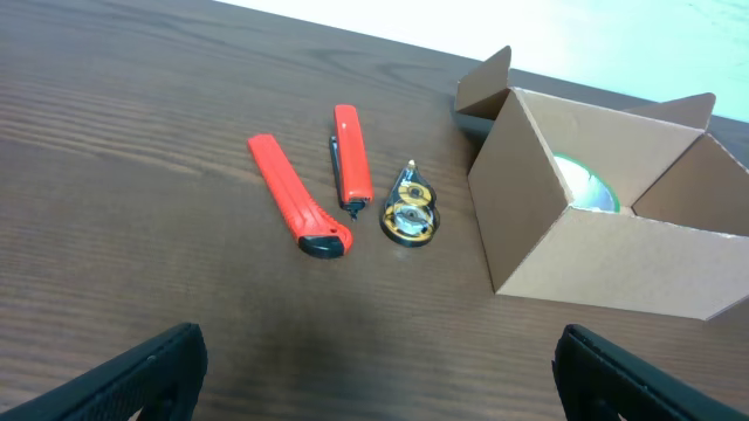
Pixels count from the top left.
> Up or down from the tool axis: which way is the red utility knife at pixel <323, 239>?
down
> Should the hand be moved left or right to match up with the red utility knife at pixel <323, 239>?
left
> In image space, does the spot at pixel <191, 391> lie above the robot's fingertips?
no
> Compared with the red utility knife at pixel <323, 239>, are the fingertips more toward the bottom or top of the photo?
bottom
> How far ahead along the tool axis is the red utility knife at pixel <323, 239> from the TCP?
6.2 inches
